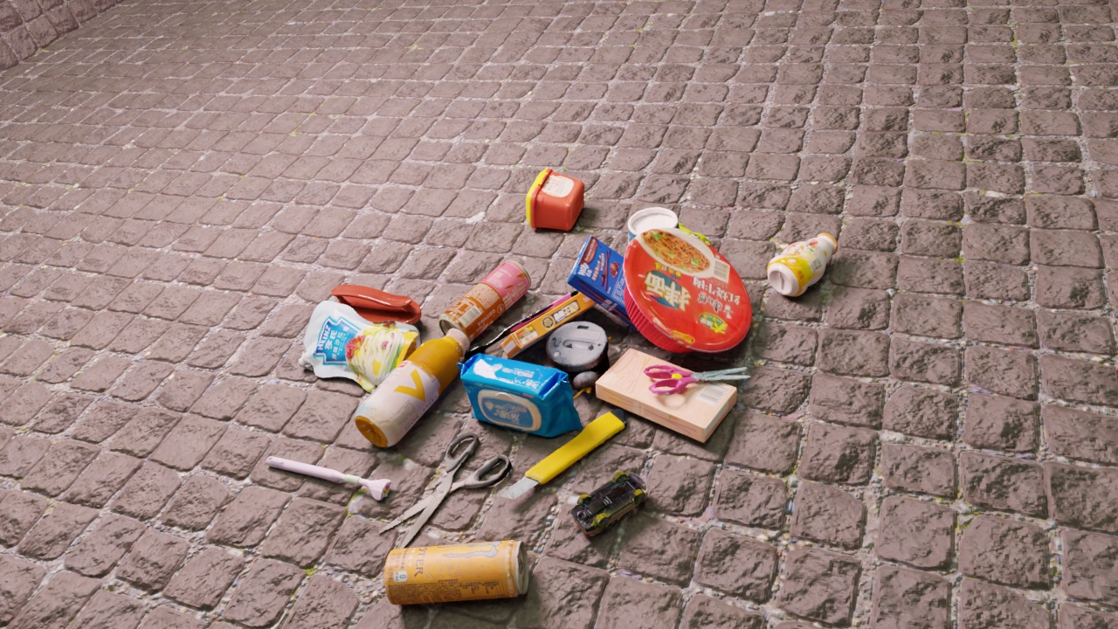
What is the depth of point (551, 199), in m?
1.283
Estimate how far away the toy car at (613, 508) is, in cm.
89.6
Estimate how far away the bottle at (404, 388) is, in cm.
106.6
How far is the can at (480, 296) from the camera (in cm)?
117.4
